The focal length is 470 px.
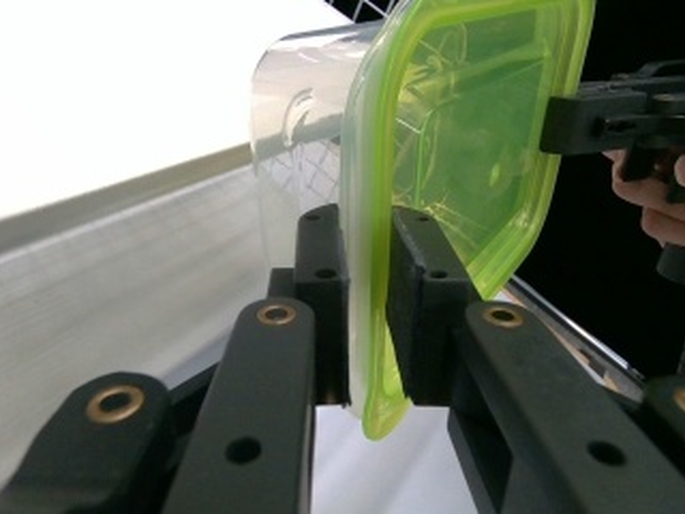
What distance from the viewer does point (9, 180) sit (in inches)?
14.79

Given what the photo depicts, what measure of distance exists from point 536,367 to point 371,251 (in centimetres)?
4.8

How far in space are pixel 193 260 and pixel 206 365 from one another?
0.097 meters

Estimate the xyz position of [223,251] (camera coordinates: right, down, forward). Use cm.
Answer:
(-10.7, -0.5, 41.5)

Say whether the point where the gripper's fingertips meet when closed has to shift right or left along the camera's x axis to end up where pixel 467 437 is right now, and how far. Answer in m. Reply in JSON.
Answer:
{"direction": "right", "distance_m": 0.018}

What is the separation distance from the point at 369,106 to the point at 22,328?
0.312 meters

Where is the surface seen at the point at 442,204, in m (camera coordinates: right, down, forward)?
(0.041, -0.022, 0.194)

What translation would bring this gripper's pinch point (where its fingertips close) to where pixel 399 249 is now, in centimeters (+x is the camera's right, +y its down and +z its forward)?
(1.0, 0.3, -0.9)

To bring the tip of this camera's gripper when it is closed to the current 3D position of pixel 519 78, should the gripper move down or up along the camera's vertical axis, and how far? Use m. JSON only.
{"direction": "up", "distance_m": 0.070}

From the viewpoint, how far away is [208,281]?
389 mm

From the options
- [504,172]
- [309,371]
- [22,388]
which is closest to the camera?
[309,371]

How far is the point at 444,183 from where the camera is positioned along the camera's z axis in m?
0.192

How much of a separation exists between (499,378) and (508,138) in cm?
16.7

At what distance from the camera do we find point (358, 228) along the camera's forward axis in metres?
0.105

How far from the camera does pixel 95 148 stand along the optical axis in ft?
1.434

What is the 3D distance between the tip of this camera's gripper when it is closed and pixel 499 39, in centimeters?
12.0

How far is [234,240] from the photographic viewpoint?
430mm

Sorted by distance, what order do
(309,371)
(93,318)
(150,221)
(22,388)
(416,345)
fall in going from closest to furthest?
(309,371)
(416,345)
(22,388)
(93,318)
(150,221)

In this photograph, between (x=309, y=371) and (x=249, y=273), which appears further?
(x=249, y=273)

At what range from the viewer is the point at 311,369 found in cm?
6.5

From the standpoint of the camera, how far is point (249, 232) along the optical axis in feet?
1.460

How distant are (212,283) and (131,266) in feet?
0.214

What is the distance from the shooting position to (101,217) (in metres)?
0.385

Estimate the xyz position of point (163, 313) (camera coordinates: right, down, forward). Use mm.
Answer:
(-137, 44, 353)

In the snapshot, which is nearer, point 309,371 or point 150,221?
point 309,371

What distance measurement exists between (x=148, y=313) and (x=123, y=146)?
0.198m
